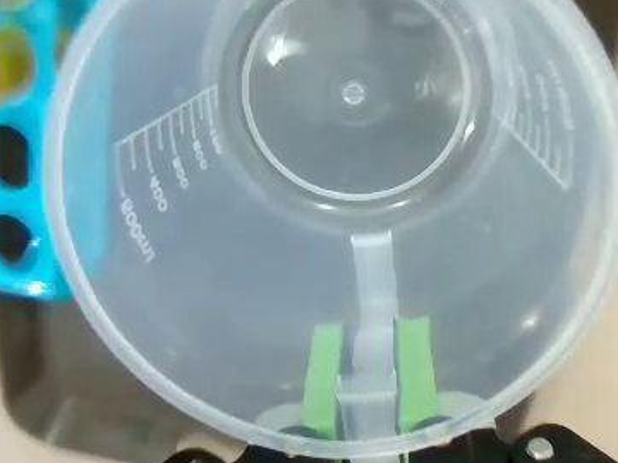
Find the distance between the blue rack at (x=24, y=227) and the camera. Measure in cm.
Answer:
25.9cm
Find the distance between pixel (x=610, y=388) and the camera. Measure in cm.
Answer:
33.6cm
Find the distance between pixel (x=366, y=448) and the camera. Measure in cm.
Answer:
10.0cm
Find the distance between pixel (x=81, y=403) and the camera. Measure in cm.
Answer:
34.8cm
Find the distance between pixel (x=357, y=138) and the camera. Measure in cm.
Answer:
18.9cm
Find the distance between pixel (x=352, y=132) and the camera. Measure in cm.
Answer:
18.9cm
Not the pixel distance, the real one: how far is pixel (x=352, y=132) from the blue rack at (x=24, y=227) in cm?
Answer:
15.9cm
